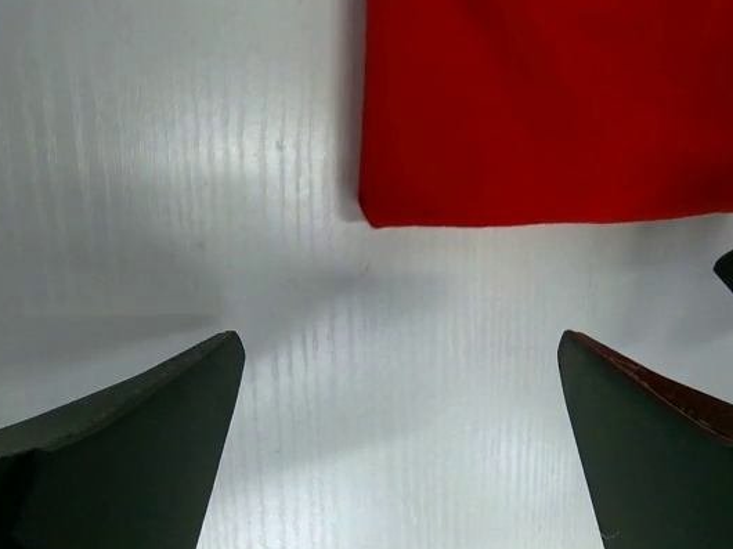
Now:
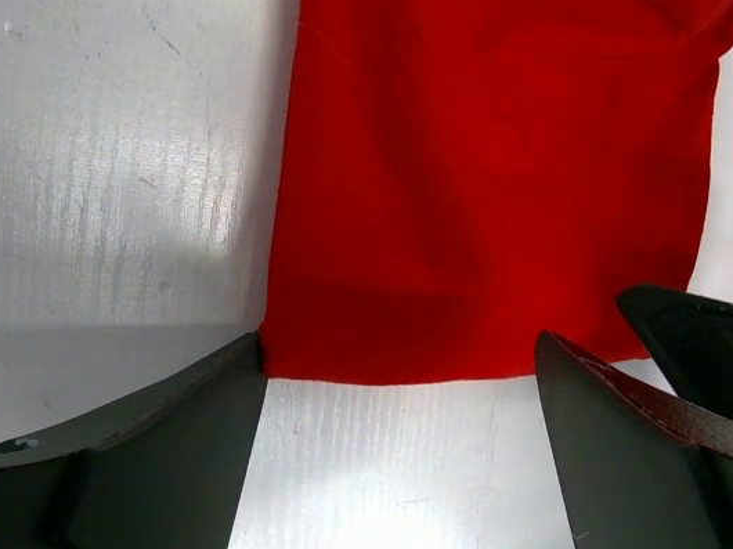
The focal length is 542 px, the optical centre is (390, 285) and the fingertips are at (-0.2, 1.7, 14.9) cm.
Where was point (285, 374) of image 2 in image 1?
[385, 222]
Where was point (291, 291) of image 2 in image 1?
[383, 144]
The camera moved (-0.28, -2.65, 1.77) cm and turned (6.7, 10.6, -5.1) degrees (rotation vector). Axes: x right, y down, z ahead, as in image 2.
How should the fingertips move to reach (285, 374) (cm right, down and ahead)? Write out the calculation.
In image 1: (385, 222)
Lens distortion: small
With the camera's turn undone = (385, 222) rotated by (-6.7, -10.6, 5.1) degrees = (287, 280)
Shift in y = 280 - 374 = -94 px
Pixels from centre = 280 - 285 = -5 px
Depth = (focal length · move down - pixels from centre · move ahead) / shift = (542 · (-2.65) - (-5) · 1.77) / (-94) = (-1436.3 - (-8.85)) / (-94) = -1427.45 / (-94) = 15.2 cm
Right of the camera = (x - centre x) · depth / focal length = (285 - 390) · 15.2 / 542 = -2.9 cm
Down from the camera = (y - centre y) · depth / focal length = (374 - 285) · 15.2 / 542 = 2.5 cm
Offset = (right, down, depth) - fingertips = (-2.9, 2.5, 15.2) - (-0.2, 1.7, 14.9) = (-2.7, 0.8, 0.3) cm
If I closed now, would that point be between the fingertips? maybe
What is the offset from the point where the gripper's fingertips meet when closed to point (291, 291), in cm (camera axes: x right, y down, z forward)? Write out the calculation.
In image 1: (383, 144)
Lens distortion: small
With the camera's turn undone = (383, 144) rotated by (-6.7, -10.6, 5.1) degrees = (293, 204)
Shift in y = 204 - 291 = -87 px
Pixels from centre = 204 - 285 = -81 px
Depth = (focal length · move down - pixels from centre · move ahead) / shift = (542 · (-2.65) - (-81) · 1.77) / (-87) = (-1436.3 - (-143.37)) / (-87) = -1292.93 / (-87) = 14.9 cm
Right of the camera = (x - centre x) · depth / focal length = (291 - 390) · 14.9 / 542 = -2.7 cm
Down from the camera = (y - centre y) · depth / focal length = (291 - 285) · 14.9 / 542 = 0.2 cm
Offset = (right, down, depth) - fingertips = (-2.7, 0.2, 14.9) - (-0.2, 1.7, 14.9) = (-2.5, -1.5, 0.0) cm
If I closed now, would that point be between the fingertips? maybe
